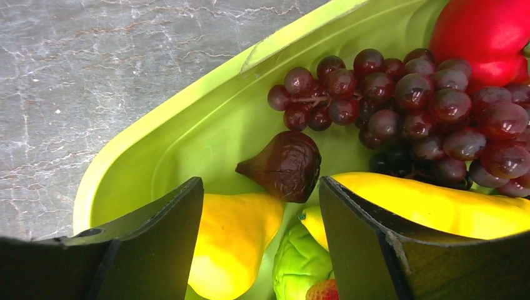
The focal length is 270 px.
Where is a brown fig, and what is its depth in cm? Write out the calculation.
Position in the image: (284, 165)
Opposite edges: (266, 190), (303, 133)
Size in the image = sqrt((303 - 266)^2 + (190 - 133)^2) = 68 px
Physical size ≈ 4.7 cm
Depth = focal length * physical size / size in the image = 270 * 4.7 / 68 = 18.7 cm
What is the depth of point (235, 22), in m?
0.207
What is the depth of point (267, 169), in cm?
18.4
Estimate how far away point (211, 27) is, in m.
0.206
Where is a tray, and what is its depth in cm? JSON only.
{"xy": [187, 144], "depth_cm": 20.4}
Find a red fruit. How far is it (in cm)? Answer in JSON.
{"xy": [484, 34], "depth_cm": 16.4}
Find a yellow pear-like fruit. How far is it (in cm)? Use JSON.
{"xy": [234, 237], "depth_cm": 16.3}
